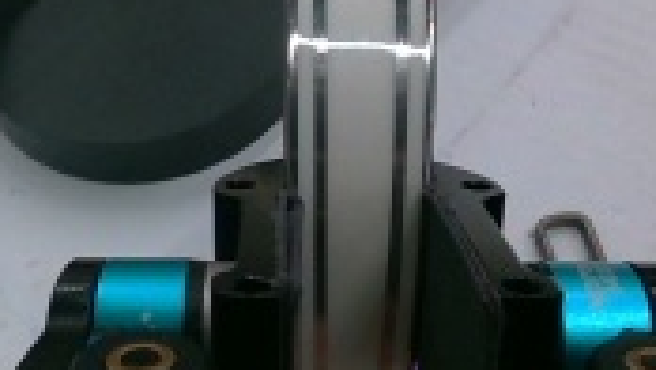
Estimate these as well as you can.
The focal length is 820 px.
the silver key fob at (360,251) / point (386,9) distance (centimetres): 2.7
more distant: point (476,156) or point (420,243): point (476,156)
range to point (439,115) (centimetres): 34.6
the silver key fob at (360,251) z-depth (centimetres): 9.3
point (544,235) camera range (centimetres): 31.4
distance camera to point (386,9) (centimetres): 8.9
